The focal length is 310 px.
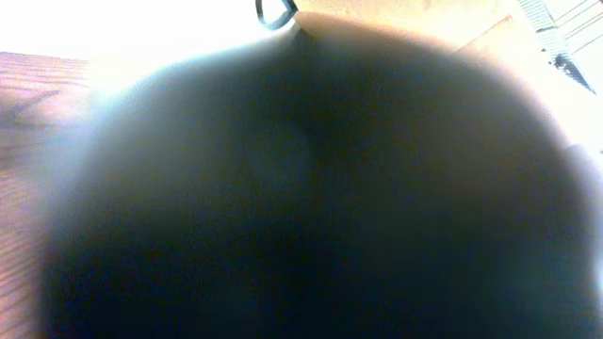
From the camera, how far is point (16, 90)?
394 millimetres

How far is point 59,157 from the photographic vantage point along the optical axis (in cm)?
39.0

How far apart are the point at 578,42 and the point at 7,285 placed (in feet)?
12.062

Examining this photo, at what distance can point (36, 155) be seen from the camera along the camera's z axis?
0.367 metres

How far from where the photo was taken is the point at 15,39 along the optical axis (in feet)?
1.344

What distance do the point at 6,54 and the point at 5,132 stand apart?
5.57 inches

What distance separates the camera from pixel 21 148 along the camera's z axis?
1.174ft

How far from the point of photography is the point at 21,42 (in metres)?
0.420

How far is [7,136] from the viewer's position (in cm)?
35.2

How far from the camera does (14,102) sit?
38.3cm

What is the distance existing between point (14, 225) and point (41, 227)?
0.023 metres

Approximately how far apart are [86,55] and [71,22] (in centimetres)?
9.1

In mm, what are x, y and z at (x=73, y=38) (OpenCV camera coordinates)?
(-360, -206, 473)

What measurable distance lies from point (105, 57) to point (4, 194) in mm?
347

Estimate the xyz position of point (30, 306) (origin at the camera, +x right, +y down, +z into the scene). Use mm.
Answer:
(-255, 127, 283)

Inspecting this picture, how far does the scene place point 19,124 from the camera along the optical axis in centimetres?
37.1

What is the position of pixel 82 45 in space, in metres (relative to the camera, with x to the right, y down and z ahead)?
(-0.366, -0.205, 0.499)
